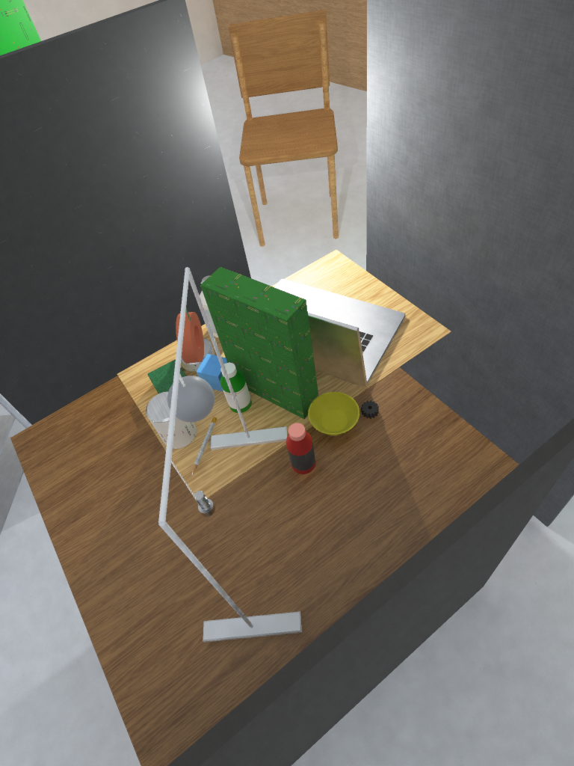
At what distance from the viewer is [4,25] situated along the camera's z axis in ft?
4.99

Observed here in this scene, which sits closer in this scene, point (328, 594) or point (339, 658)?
point (339, 658)

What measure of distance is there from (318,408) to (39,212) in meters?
0.77

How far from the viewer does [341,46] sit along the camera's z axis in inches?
132.57

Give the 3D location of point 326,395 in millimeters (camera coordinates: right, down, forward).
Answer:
(84, 26, 1012)

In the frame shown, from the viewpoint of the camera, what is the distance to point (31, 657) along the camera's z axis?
142.0 cm

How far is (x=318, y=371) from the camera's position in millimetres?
1090

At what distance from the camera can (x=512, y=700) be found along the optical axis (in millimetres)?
1213

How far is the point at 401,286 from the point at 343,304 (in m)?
0.30

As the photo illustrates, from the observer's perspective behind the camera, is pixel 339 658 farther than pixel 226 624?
No

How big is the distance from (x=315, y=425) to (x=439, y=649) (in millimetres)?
792

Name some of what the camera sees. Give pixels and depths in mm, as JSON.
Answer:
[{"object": "pencil", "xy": [204, 443], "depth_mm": 1003}, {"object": "gear", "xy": [369, 409], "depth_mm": 996}]

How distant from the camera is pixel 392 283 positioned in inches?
56.61

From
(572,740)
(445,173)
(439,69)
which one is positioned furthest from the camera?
(572,740)

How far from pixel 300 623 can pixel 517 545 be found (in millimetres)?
947

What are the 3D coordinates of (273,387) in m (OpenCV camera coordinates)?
(-0.029, 0.009, 0.996)

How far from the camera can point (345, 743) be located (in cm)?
120.4

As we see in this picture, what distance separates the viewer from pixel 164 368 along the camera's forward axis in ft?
3.63
